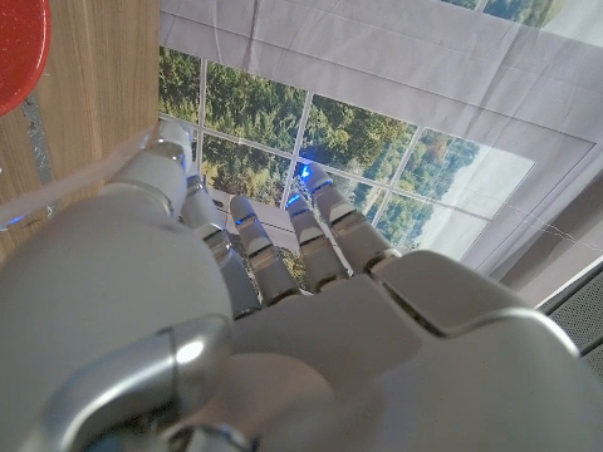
depth of the spot at [357, 19]
Measure in centimetres. No need to be exact. Just the number.
43
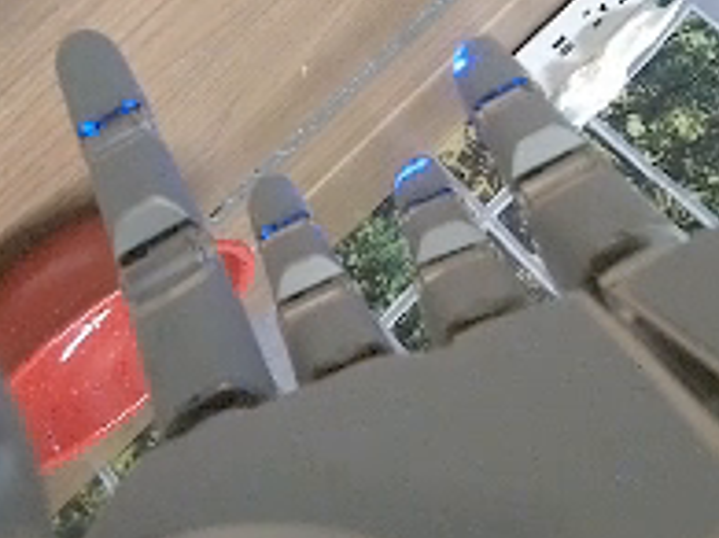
depth of the spot at [709, 86]
Measure in centimetres. No need to be exact. Just the number.
72
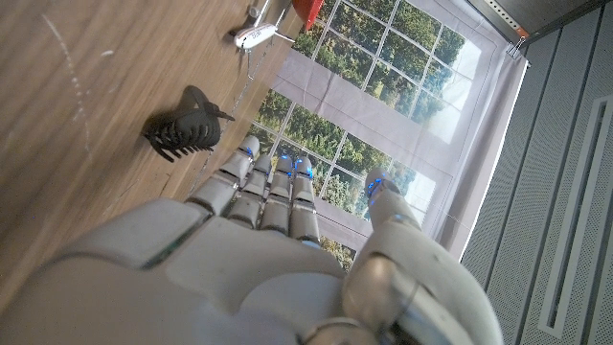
depth of the clip at [187, 125]
Measure in centimetres. No need to be exact. Just the number.
18
